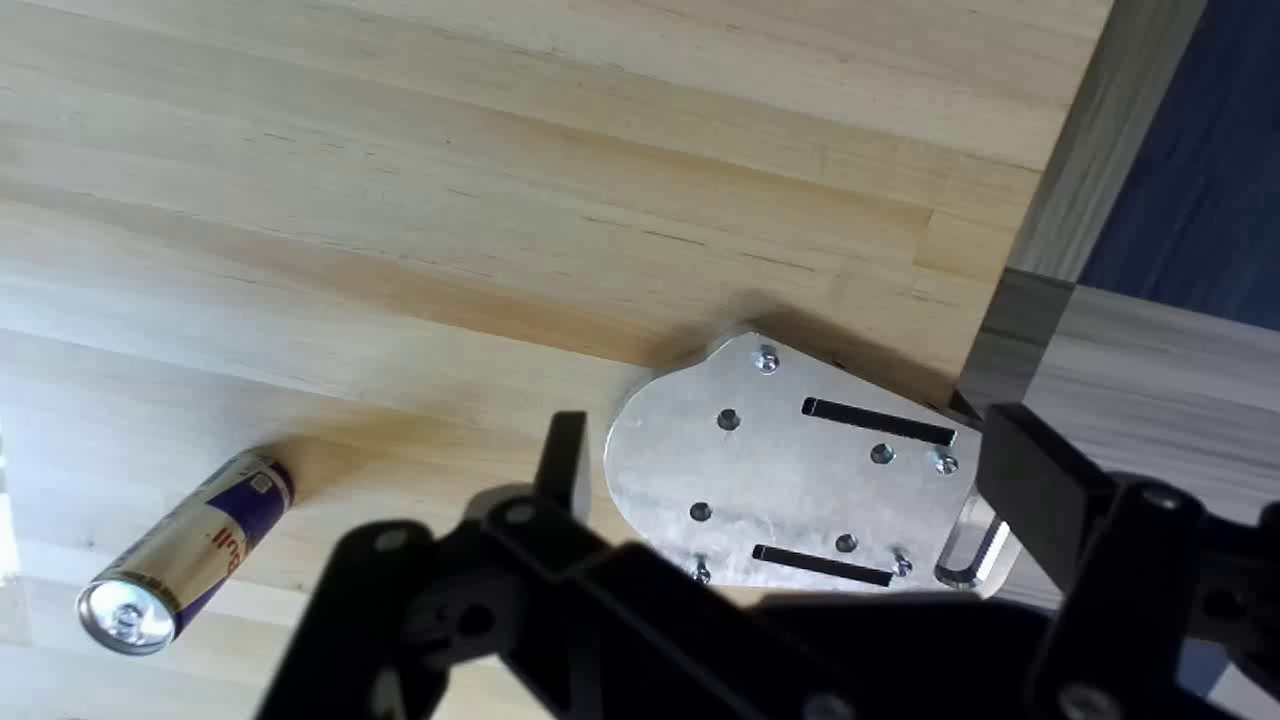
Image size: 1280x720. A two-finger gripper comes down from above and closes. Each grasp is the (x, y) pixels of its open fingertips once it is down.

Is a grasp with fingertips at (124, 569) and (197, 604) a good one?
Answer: No

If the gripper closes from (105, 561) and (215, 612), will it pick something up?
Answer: Yes

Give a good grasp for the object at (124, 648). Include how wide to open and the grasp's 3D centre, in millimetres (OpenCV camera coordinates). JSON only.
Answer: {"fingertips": [[106, 540], [217, 620]], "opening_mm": 74, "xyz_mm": [-273, 130, 412]}

